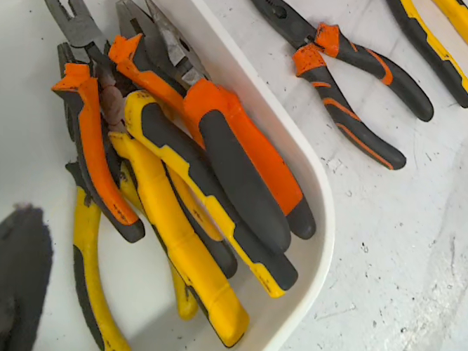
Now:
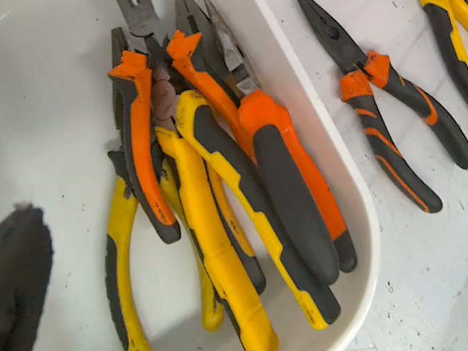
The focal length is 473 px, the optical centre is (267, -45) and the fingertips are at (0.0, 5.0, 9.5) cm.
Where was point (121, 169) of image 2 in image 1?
[79, 179]
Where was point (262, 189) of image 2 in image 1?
[210, 173]
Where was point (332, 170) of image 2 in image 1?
[283, 144]
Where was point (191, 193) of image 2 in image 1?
[148, 190]
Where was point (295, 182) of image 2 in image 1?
[240, 160]
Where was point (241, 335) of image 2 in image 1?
[209, 317]
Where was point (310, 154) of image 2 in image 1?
[263, 132]
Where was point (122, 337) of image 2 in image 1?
[98, 340]
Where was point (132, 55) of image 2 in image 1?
[75, 67]
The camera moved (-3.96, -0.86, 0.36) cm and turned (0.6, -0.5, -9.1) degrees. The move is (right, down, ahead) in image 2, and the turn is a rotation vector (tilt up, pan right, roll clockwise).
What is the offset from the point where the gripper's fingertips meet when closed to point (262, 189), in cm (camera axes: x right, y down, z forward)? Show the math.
Match in image 1: (210, 173)
Lens distortion: small
With the camera's turn undone = (210, 173) rotated by (-0.6, 0.5, 9.1) degrees = (180, 167)
Shift in x = 180 − 262 = -82 px
Pixels from centre = 180 − 267 = -87 px
Depth = (focal length × move right − pixels from centre × move ahead) / shift = (473 × (-3.96) − (-87) × 0.36) / (-82) = (-1873.08 − (-31.32)) / (-82) = -1841.76 / (-82) = 22.5 cm
Right of the camera ≈ -0.3 cm
Down from the camera ≈ 10.4 cm
From the fingertips = (right, down, depth) − fingertips = (-0.3, 10.4, 22.5) − (0.0, 5.0, 9.5) = (-0.3, 5.4, 13.0) cm
Between the fingers? no
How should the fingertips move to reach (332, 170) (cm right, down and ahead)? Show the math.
Match in image 1: (283, 144)
Lens distortion: small
With the camera's turn undone = (283, 144) rotated by (-0.6, 0.5, 9.1) degrees = (257, 150)
Shift in x = 257 − 332 = -75 px
Pixels from centre = 257 − 267 = -10 px
Depth = (focal length × move right − pixels from centre × move ahead) / shift = (473 × (-3.96) − (-10) × 0.36) / (-75) = (-1873.08 − (-3.6)) / (-75) = -1869.48 / (-75) = 24.9 cm
Right of the camera ≈ 3.4 cm
Down from the camera ≈ 10.6 cm
From the fingertips = (right, down, depth) − fingertips = (3.4, 10.6, 24.9) − (0.0, 5.0, 9.5) = (3.4, 5.6, 15.4) cm
Between the fingers? no
